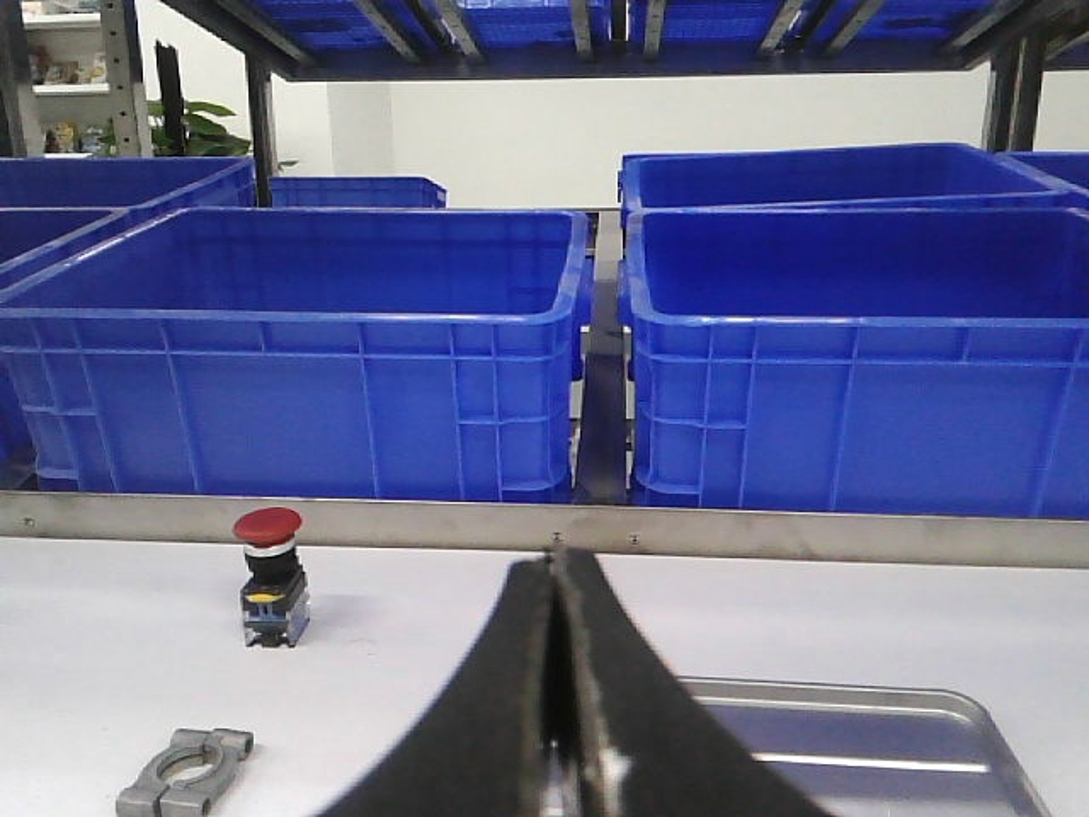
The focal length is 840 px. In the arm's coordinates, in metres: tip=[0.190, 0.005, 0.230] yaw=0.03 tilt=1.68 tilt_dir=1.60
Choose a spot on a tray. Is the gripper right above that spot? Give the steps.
Tray: at (870, 749)
Going straight down, the gripper lands: below the image
Offset right in the image ≈ 0.147 m
Offset up in the image ≈ 0.250 m
Image right, in the arm's axes = (cos(yaw), sin(yaw)) = (cos(0.03), sin(0.03)) = (1.000, 0.030)
Image up, in the arm's axes = (-sin(yaw), cos(yaw)) = (-0.030, 1.000)
Move = offset right × image right + offset up × image up = 0.147 × (1.000, 0.030) + 0.250 × (-0.030, 1.000) = (0.139, 0.254) m
Target = tip + move = (0.190, 0.005) + (0.139, 0.254) = (0.329, 0.259) m
Distance to move = √(0.139² + 0.254²) = 0.290 m
Lined up (within 0.02 m)? 0.290 ≥ 0.02, so no
